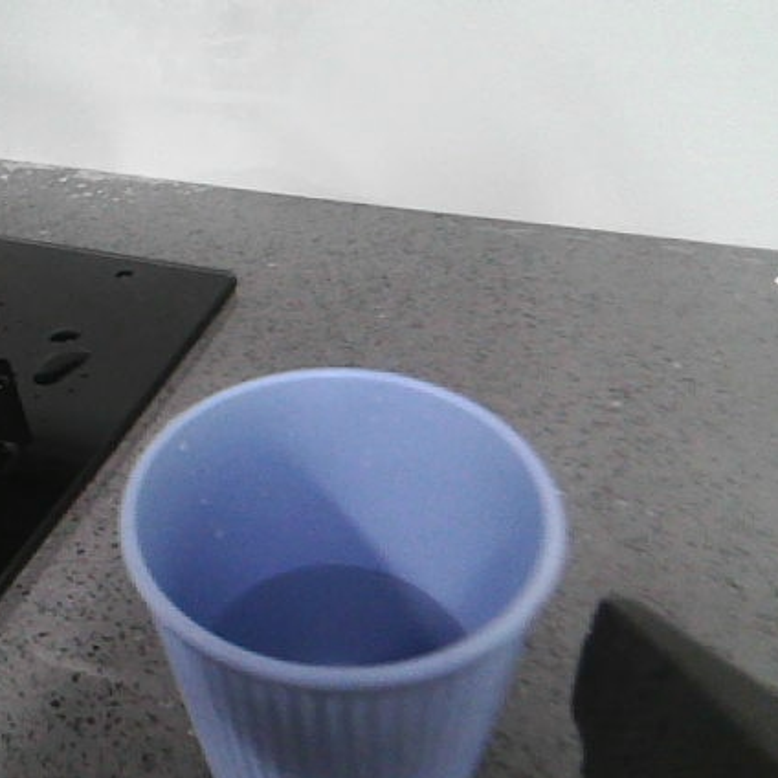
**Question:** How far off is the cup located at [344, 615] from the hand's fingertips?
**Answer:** Measured at the fingertips, my distance to the cup located at [344, 615] is 4.3 inches.

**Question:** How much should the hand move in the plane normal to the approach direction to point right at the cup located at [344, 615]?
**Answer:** The sideways and vertical offset from the gripper's axis to the cup located at [344, 615] is 0.6 inches right and 2.1 inches down.

